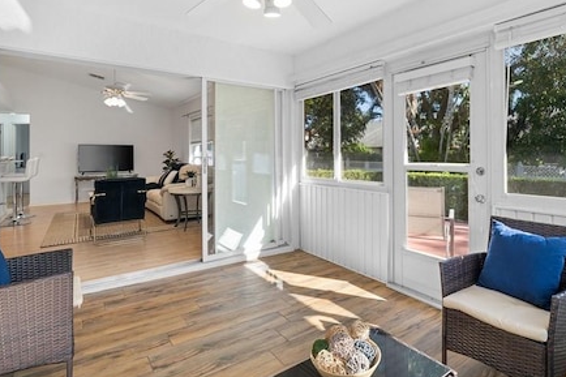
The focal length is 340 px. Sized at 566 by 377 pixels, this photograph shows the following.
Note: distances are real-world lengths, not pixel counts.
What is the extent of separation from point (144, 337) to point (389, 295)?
1930 mm

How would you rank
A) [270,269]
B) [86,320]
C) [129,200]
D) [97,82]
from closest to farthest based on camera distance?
[86,320] < [270,269] < [129,200] < [97,82]

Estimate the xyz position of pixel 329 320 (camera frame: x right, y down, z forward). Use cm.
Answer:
(37, 98, 261)

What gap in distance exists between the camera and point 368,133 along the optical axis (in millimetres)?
3447

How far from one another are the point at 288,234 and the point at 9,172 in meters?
5.80

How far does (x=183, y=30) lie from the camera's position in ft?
11.8

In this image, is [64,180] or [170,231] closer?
[170,231]

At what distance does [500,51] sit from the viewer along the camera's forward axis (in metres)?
2.12

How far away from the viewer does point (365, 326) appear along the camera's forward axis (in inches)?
57.0

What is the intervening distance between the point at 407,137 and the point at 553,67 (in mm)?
1258

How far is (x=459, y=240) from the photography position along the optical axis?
8.54 feet

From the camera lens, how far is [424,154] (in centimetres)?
283

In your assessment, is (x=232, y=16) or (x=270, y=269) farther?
(x=270, y=269)

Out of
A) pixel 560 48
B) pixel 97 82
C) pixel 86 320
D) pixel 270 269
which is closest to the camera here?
pixel 560 48

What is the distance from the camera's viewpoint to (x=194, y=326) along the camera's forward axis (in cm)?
267

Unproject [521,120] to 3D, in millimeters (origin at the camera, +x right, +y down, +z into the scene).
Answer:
(1630, -461, 2085)

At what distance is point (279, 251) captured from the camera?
4.44 metres

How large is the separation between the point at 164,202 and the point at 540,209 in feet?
19.5

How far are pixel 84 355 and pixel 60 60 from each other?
2.53 meters

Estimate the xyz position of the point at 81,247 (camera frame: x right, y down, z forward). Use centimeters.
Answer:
(-259, 74, 491)

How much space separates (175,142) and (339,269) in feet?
23.8

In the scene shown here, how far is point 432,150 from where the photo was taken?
276 centimetres

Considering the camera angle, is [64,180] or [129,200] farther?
[64,180]
